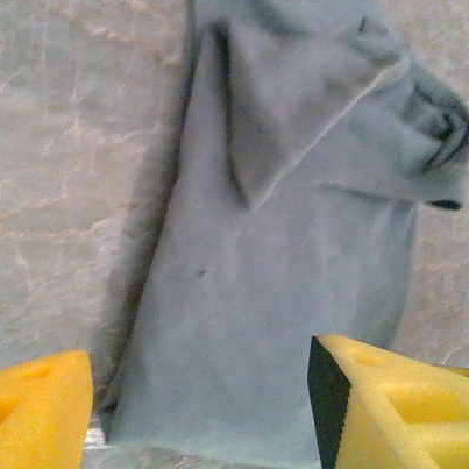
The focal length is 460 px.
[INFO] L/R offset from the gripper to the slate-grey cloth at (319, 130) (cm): 5 right
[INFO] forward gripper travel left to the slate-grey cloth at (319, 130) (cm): 13
